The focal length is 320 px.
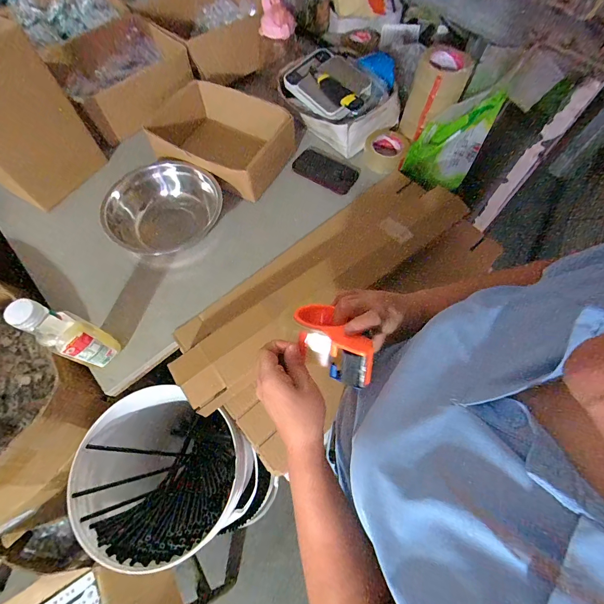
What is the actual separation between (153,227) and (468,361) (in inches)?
27.04

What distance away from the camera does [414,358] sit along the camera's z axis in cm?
33.4

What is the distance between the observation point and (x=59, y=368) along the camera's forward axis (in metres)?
0.560

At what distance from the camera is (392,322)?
400 mm

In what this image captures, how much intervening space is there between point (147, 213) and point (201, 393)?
17.26 inches

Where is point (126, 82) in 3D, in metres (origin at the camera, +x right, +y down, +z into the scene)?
(-0.467, -0.583, 0.845)

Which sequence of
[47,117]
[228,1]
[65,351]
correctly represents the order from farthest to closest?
1. [228,1]
2. [47,117]
3. [65,351]

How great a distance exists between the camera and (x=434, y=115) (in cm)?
75.2

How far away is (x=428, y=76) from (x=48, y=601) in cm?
130.7

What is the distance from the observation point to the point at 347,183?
0.801 m

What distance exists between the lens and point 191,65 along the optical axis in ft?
3.006

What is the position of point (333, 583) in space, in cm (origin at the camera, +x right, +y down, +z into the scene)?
(3.0, 26.5, 29.9)

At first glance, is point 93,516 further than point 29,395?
No

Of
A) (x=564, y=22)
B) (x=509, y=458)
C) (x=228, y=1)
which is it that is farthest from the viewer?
(x=228, y=1)

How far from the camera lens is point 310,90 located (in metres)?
0.833

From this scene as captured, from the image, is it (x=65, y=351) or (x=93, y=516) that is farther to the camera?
(x=93, y=516)

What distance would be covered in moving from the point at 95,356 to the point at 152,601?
0.512 meters

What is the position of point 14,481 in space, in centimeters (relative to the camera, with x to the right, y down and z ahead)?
(-49.4, 30.9, 54.6)

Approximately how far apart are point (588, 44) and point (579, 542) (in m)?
0.737

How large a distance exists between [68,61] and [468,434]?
51.25 inches

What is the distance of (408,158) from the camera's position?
0.803 meters

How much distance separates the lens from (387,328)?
40.4 centimetres
